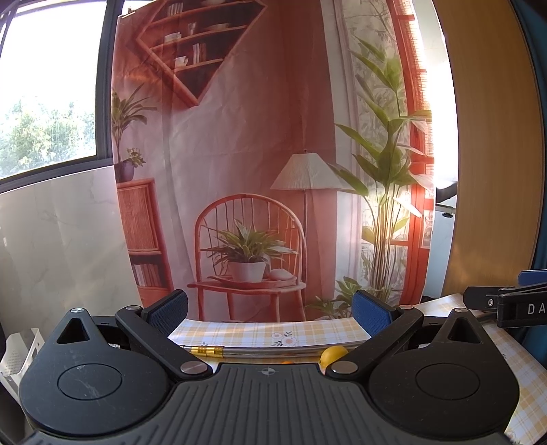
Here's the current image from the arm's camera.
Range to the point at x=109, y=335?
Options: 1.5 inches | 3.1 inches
3.1 inches
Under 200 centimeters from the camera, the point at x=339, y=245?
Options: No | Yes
Yes
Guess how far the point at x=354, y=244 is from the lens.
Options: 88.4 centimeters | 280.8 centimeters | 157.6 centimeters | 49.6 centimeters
88.4 centimeters
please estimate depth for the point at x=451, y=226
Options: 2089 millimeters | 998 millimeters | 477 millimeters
998 millimeters
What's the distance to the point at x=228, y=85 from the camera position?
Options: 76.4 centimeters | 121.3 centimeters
76.4 centimeters
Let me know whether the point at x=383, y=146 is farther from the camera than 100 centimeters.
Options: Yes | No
No
